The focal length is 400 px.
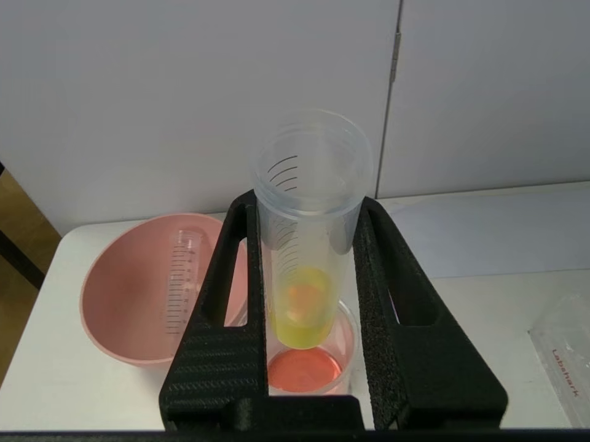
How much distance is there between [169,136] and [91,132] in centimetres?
7.7

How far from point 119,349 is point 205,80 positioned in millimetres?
246

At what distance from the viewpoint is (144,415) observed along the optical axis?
33.8 centimetres

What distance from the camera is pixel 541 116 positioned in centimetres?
40.8

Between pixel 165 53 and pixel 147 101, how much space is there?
5.2 cm

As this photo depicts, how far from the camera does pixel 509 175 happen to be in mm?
468

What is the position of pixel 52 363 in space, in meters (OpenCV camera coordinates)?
(-0.236, 0.138, 0.371)

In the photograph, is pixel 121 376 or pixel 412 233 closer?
pixel 121 376

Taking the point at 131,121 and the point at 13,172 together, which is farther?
the point at 13,172

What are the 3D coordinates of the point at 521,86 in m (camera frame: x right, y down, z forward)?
(0.212, -0.126, 0.381)

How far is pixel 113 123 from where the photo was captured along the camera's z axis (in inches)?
14.85

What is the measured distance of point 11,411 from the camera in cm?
34.4

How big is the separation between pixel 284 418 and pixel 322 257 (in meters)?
0.064

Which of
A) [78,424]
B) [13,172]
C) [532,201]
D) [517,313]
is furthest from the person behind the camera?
[532,201]

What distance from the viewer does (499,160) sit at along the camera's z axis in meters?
0.450

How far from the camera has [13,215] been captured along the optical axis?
1.570 metres

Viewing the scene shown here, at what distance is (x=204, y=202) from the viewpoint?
467mm

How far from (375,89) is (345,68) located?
3.8 centimetres

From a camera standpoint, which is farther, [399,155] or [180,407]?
[399,155]

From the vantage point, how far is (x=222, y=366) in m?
0.071

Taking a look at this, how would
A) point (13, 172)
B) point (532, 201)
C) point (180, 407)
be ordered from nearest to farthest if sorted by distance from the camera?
point (180, 407), point (13, 172), point (532, 201)

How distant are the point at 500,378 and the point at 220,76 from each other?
35.6 centimetres

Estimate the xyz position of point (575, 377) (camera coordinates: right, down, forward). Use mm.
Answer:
(218, 122, 320)
